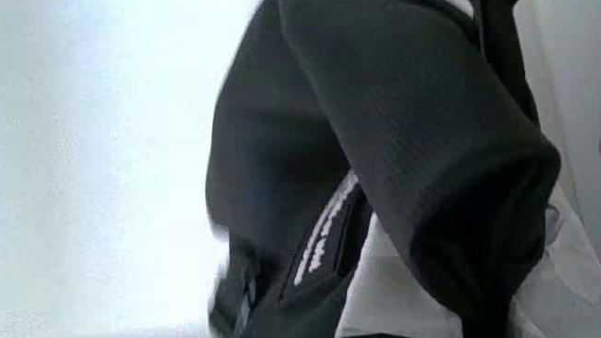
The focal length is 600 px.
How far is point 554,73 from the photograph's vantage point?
412 millimetres

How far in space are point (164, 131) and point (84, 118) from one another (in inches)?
2.89

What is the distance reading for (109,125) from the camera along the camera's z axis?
0.537m

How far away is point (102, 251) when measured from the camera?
50.5 centimetres

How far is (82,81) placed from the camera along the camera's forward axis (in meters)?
0.556

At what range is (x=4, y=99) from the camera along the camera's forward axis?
22.42 inches

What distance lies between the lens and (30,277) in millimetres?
514

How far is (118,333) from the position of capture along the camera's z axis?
0.483 meters

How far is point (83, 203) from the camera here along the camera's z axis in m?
0.521

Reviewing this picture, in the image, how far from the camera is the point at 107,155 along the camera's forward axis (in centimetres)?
52.9

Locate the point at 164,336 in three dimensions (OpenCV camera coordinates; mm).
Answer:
(-99, 126, 473)

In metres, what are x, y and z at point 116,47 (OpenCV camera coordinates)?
(-0.157, -0.106, 0.559)

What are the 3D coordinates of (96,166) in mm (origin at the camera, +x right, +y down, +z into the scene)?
(-163, -2, 528)

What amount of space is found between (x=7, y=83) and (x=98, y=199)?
0.146m
